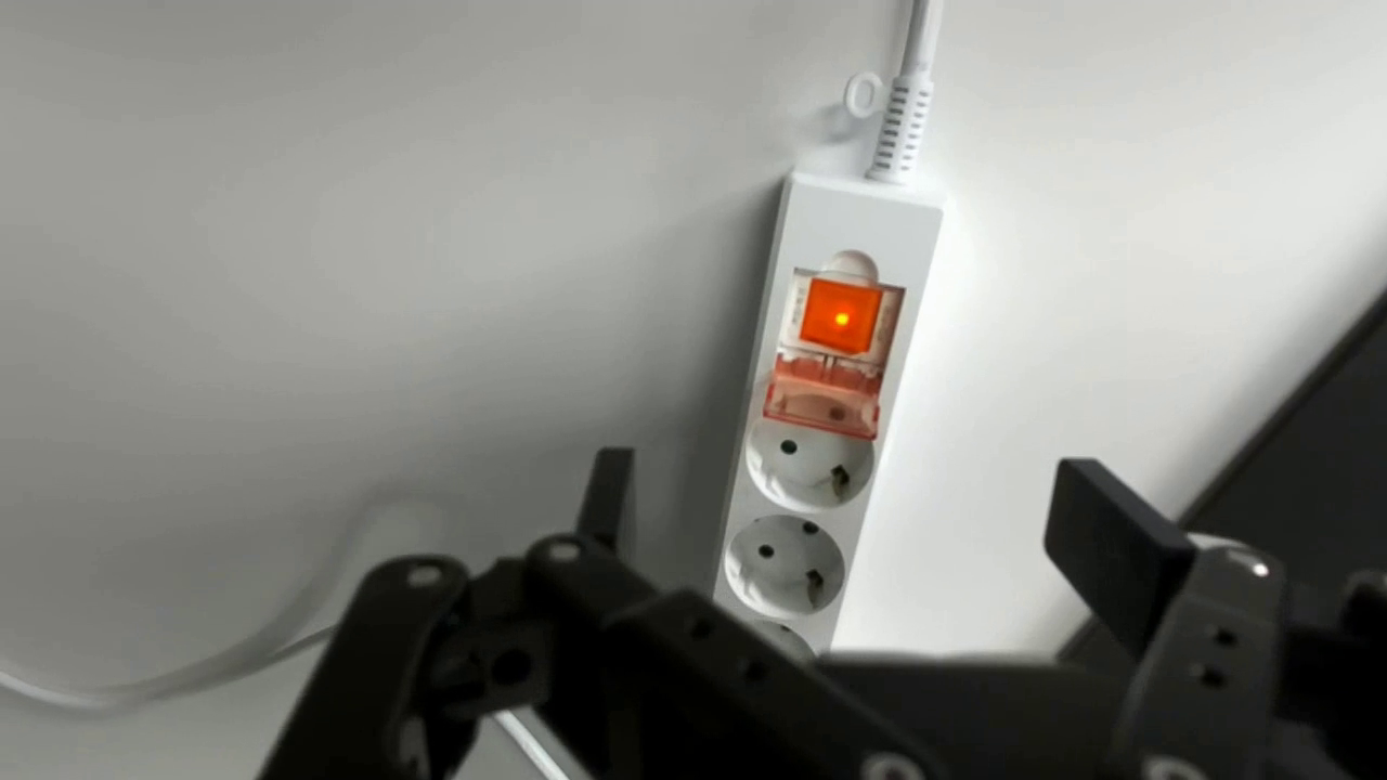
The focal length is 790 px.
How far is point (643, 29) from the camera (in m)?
0.251
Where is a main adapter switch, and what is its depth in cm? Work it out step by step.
Pixel: (845, 304)
Opposite edges: (804, 309), (876, 323)
Size in the image = √((876 - 804)² + (323 - 309)²) = 73 px
Physical size ≈ 2.2 cm
Distance from the camera = focal length × physical size / size in the image = 790 × 2.2 / 73 = 23.8 cm
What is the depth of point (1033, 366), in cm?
26.5
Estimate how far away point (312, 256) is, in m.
0.299
